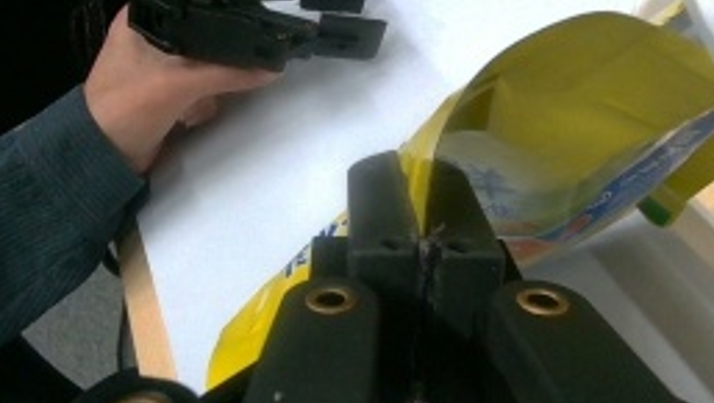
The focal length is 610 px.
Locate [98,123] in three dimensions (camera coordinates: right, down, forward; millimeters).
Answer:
(-140, -42, 321)

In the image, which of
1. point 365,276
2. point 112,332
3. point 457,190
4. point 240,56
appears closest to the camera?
point 365,276

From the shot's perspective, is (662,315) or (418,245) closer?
(418,245)

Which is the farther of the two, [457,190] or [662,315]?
[662,315]

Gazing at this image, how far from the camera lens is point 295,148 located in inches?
13.83

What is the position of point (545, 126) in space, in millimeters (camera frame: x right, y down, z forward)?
(43, -17, 139)

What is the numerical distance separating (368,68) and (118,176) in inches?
6.22

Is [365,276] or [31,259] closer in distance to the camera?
[365,276]

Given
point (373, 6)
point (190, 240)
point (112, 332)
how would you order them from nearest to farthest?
point (190, 240) < point (373, 6) < point (112, 332)

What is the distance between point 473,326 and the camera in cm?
8.1

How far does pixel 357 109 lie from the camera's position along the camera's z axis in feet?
1.15

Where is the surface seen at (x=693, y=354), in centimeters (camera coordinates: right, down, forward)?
(12.3, 5.6, 22.6)

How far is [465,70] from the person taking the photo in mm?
336

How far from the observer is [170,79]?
1.042 ft

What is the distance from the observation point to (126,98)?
12.60 inches

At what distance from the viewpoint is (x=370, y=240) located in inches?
3.29

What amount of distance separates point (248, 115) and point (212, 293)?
0.394 feet

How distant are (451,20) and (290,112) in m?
0.11

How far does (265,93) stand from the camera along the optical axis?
385 mm

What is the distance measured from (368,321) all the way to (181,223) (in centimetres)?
30.0

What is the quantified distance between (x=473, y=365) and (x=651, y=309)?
187 millimetres

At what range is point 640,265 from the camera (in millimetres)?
249

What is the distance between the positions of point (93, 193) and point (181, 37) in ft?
0.33
